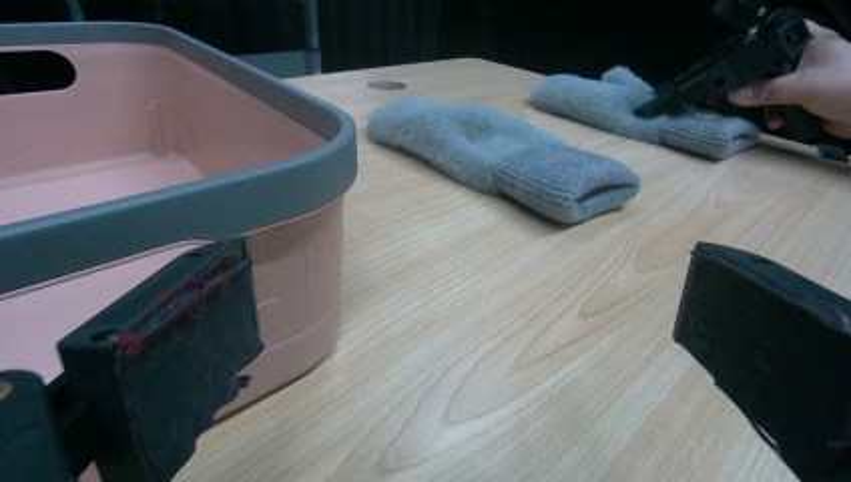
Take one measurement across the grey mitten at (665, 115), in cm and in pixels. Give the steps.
Real size ≈ 21.3 cm
Edge pixels: (548, 77), (754, 144)
Size in pixels = √((754 - 548)² + (144 - 77)²) = 217 px
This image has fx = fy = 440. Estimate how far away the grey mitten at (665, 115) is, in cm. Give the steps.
Depth = focal length × real size / size in pixels = 440 × 21.3 / 217 = 43.2 cm
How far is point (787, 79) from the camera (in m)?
0.362
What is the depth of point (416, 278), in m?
0.223
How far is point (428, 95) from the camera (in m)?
0.519
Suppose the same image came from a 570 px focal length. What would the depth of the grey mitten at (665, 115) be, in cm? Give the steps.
Depth = focal length × real size / size in pixels = 570 × 21.3 / 217 = 55.9 cm
